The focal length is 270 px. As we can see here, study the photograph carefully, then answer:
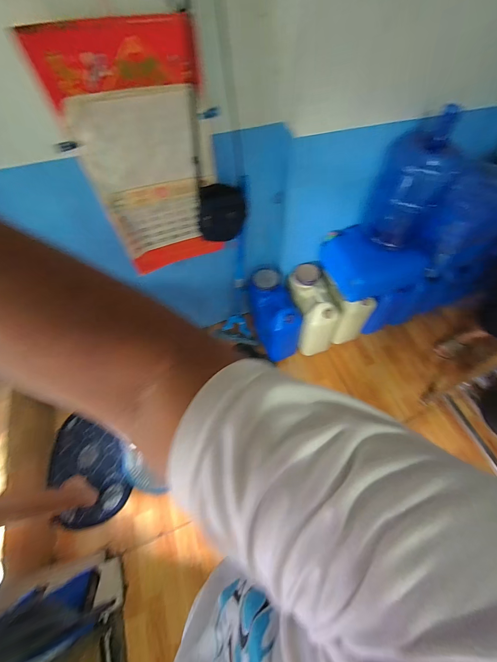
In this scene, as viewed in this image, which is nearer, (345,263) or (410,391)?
(345,263)

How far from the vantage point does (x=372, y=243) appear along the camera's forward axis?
1.09 meters

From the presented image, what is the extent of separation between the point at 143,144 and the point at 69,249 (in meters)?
0.43

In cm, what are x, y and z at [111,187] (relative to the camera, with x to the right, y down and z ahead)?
(-38.3, -41.1, 79.7)

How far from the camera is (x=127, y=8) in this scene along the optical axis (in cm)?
55.5

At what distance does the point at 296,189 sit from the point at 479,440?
1.21m

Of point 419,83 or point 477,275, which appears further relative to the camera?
point 477,275

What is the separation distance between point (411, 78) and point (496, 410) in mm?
1276

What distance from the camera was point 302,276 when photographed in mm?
1276

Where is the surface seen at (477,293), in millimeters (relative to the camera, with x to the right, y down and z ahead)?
(1102, -182, 1224)

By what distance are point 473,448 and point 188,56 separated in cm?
170.7

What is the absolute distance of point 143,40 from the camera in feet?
1.95

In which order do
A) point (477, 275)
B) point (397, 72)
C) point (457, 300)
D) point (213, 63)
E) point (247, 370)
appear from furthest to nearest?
point (457, 300), point (477, 275), point (397, 72), point (213, 63), point (247, 370)

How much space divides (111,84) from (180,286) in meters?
0.71

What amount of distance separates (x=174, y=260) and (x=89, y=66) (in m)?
0.60

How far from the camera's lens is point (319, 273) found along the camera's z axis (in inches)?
49.76

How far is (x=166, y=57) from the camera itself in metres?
0.62

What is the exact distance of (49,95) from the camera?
0.61 metres

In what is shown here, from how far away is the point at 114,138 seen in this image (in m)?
0.70

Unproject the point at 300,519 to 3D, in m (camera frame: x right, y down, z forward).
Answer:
(0.025, 0.085, 0.127)

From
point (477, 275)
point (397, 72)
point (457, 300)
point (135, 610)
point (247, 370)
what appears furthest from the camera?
point (457, 300)

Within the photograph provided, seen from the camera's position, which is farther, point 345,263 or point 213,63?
point 345,263

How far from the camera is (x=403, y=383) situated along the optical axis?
1.35 meters
